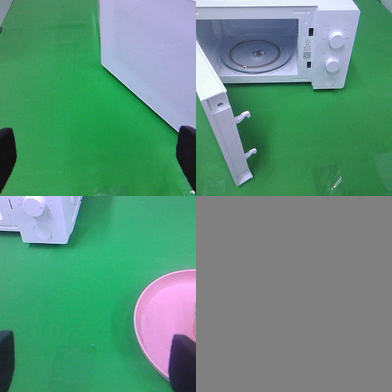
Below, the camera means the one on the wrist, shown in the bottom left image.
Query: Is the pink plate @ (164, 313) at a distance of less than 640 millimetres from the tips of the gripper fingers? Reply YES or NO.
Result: YES
